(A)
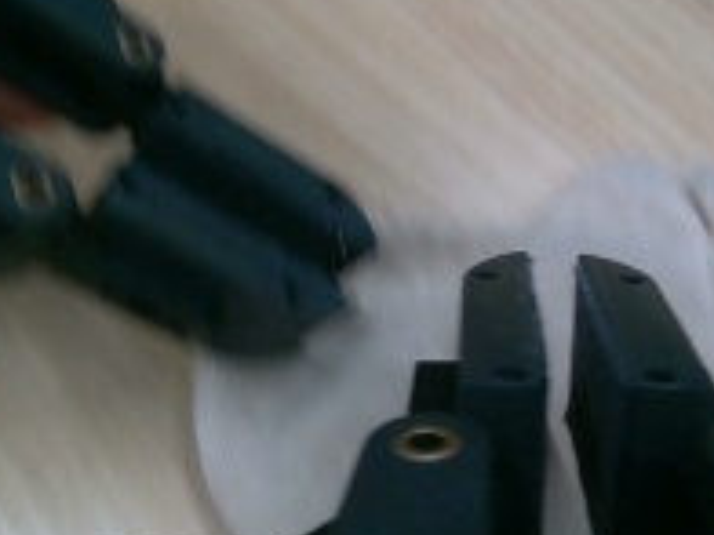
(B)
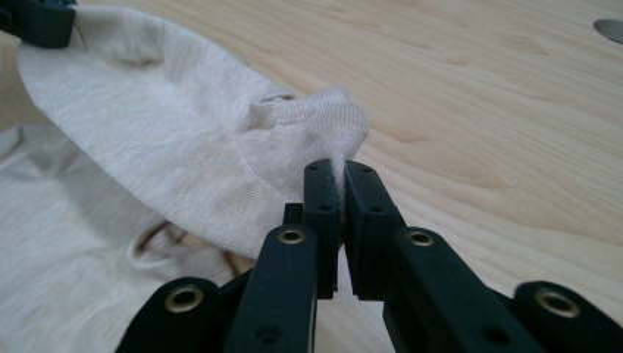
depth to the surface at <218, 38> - 25cm
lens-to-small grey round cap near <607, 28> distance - 30cm
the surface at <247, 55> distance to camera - 24cm
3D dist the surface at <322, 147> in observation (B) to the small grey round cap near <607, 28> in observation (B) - 35cm
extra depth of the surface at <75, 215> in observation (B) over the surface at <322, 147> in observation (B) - 4cm
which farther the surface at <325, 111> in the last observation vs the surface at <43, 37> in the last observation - the surface at <43, 37> in the last observation
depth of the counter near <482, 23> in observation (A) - 19cm
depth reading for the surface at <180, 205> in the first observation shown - 12cm
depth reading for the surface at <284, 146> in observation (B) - 11cm
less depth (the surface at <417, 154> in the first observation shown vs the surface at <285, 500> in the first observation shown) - the surface at <285, 500> in the first observation shown
